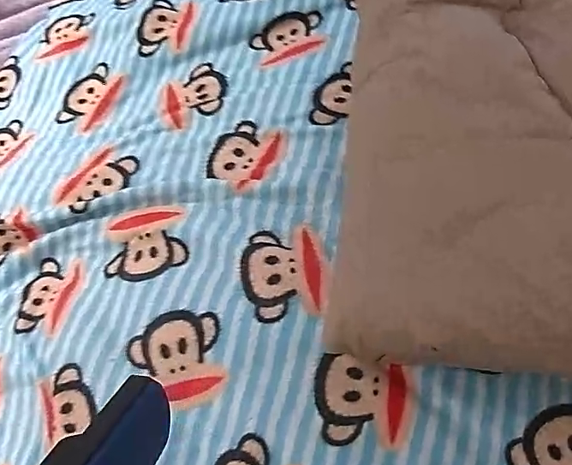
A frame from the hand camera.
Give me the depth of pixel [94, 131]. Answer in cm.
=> 51.4 centimeters
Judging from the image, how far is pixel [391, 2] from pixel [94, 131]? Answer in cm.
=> 31.8 centimeters
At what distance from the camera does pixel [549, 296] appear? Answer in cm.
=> 24.6 centimeters
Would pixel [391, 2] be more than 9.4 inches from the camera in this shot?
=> Yes
